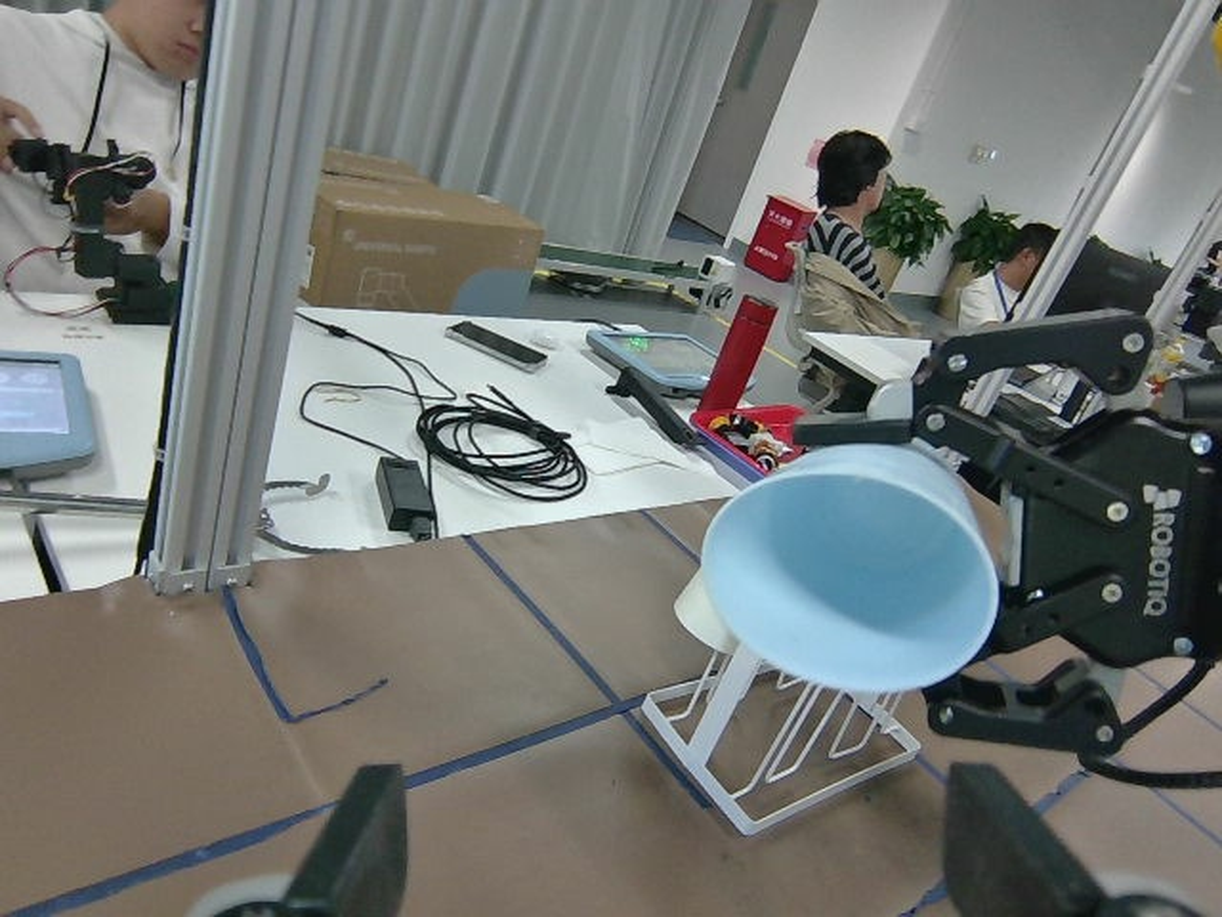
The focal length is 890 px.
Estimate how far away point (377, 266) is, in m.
2.985
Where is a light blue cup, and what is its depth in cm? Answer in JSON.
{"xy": [850, 572], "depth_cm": 32.9}
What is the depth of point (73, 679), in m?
0.555
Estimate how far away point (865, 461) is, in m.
0.293
